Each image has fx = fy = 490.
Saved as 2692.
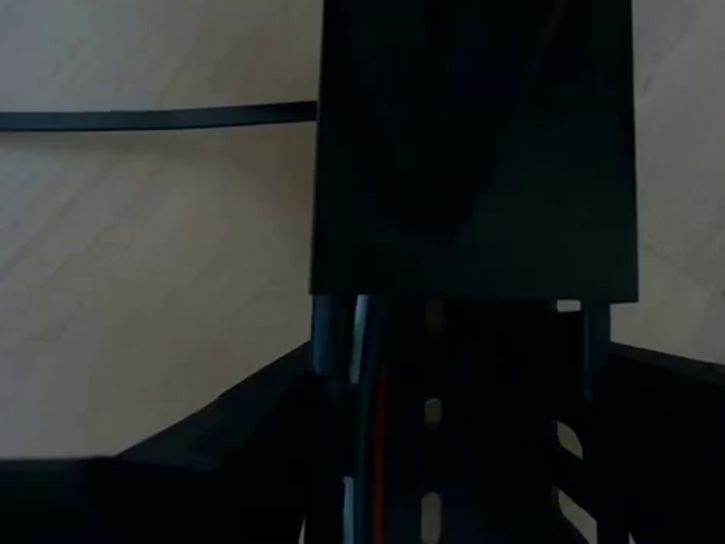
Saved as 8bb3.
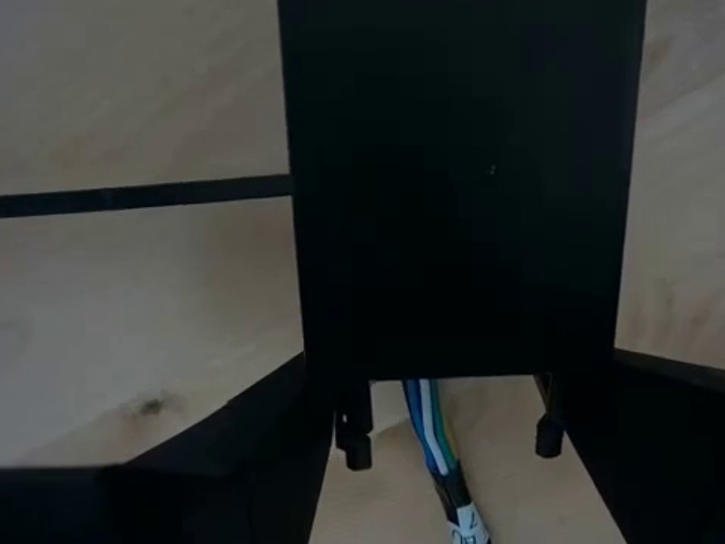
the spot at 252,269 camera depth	12.8 cm
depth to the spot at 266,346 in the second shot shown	13.3 cm
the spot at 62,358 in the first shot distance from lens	11.6 cm
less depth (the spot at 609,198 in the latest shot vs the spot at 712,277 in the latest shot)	The spot at 609,198 in the latest shot
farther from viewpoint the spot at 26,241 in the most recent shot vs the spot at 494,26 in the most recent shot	The spot at 26,241 in the most recent shot
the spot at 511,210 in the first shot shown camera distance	7.4 cm
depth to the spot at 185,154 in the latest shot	12.1 cm
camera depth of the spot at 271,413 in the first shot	6.3 cm
